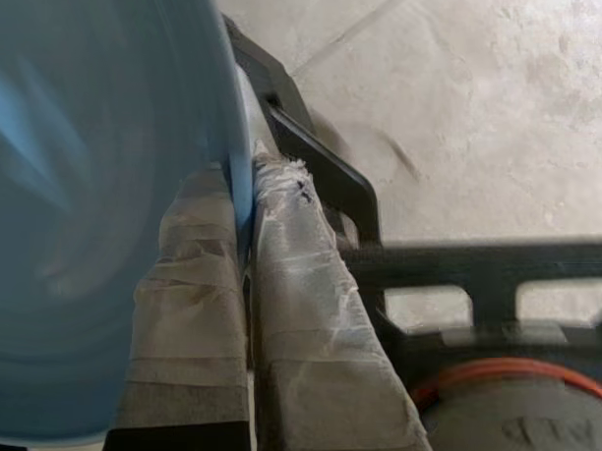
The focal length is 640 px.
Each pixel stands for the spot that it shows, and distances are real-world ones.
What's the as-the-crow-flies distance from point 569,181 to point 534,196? 34 mm
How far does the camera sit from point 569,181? 690 mm
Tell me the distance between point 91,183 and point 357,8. 505 mm
